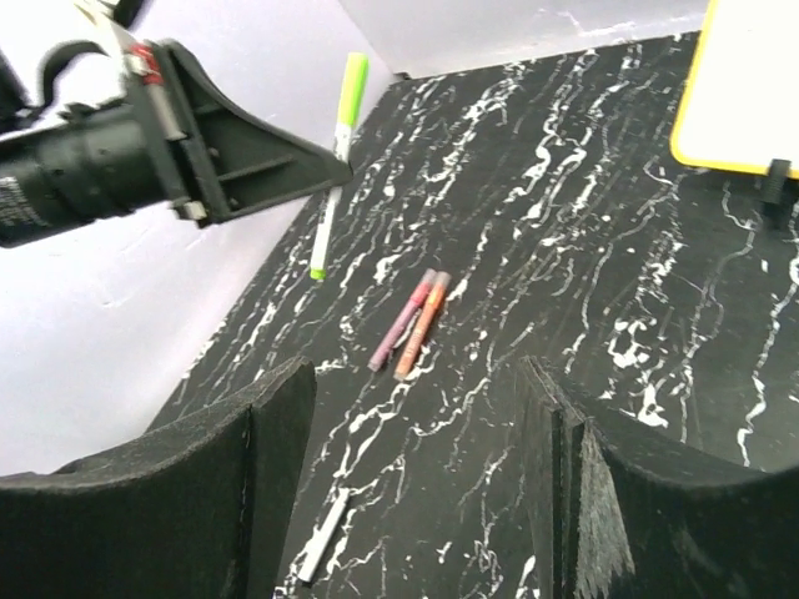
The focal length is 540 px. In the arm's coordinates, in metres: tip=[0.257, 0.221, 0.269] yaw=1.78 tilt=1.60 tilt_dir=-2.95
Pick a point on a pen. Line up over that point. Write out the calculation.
Pen: at (422, 287)
Going straight down, the gripper lands at: (659, 578)
Error right in the picture ≈ -0.155 m
Error up in the picture ≈ 0.298 m
Picture right, in the arm's axes = (cos(yaw), sin(yaw)) = (cos(1.78), sin(1.78)) = (-0.208, 0.978)
Picture up, in the arm's axes = (-sin(yaw), cos(yaw)) = (-0.978, -0.208)
Move = error right × picture right + error up × picture up = -0.155 × (-0.208, 0.978) + 0.298 × (-0.978, -0.208) = (-0.259, -0.214) m
Goal = tip + move = (0.257, 0.221) + (-0.259, -0.214) = (-0.002, 0.007) m
Length of the move = √((-0.259)² + (-0.214)²) = 0.336 m
Already lined up (within 0.02 m)? 0.336 ≥ 0.02, so no
